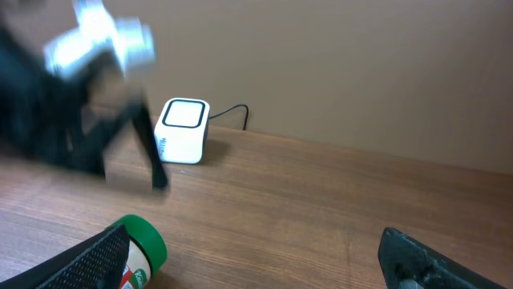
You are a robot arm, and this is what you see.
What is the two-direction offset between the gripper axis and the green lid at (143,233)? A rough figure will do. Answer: 106 millimetres to the left and 108 millimetres down.
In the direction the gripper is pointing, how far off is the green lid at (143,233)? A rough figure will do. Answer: 116 millimetres.
